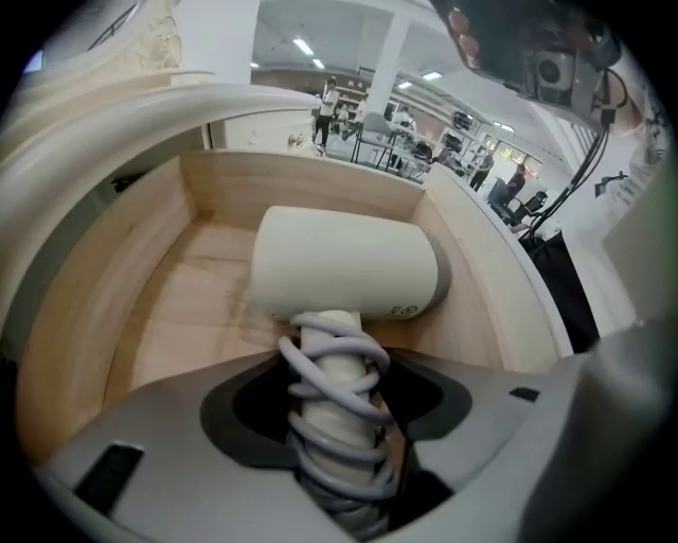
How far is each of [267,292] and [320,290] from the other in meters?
0.03

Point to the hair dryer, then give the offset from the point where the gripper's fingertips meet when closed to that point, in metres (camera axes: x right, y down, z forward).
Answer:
(344, 275), offset (-0.005, -0.051, -0.025)

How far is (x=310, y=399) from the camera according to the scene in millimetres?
63

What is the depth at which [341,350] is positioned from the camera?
70 mm

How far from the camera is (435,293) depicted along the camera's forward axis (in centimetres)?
8.9

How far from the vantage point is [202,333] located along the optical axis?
10.3cm

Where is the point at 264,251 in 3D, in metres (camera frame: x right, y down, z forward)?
(-0.040, -0.010, 0.080)

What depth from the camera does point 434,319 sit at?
101 mm

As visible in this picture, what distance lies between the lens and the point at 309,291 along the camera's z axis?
8.9cm

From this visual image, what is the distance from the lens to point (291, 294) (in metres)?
0.09

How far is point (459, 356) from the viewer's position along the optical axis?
84 mm

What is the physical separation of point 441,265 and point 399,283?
0.102 ft

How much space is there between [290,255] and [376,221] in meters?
0.06

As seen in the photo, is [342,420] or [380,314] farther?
[380,314]

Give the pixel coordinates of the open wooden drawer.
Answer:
[308, 186]

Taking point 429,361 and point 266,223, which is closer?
point 429,361

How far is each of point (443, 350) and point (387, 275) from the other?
7.0 cm

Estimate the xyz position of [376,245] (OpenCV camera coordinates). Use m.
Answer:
(0.020, -0.014, 0.085)

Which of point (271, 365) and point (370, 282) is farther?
point (370, 282)
